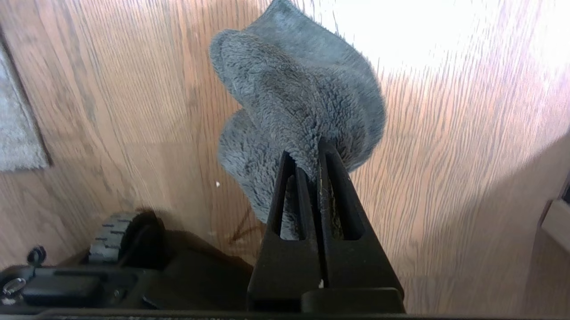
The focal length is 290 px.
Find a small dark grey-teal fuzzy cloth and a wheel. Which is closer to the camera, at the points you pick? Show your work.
Small dark grey-teal fuzzy cloth: at (297, 77), depth ≈ 15.2 cm
Wheel: at (123, 225), depth ≈ 47.9 cm
Depths: 15.2 < 47.9
Closer to the camera: small dark grey-teal fuzzy cloth
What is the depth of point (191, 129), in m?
0.49
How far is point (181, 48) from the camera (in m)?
0.43
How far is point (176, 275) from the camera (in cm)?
44.1
